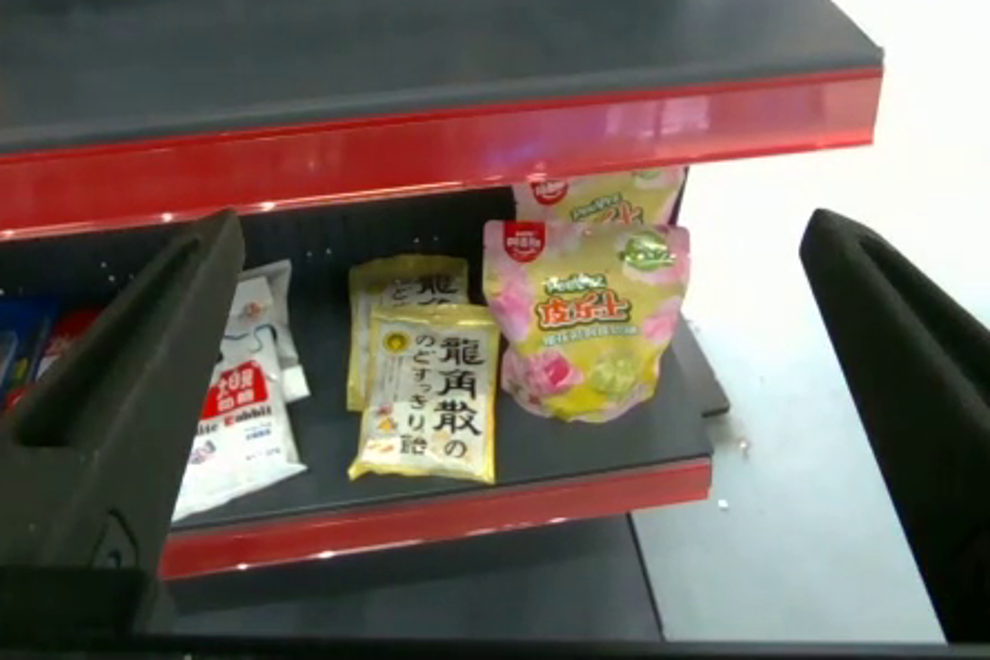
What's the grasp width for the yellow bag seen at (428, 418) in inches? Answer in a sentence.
The breadth of the yellow bag seen at (428, 418) is about 4.7 in.
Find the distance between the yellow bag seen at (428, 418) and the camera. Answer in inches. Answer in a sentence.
The camera depth at the yellow bag seen at (428, 418) is 27.0 in.
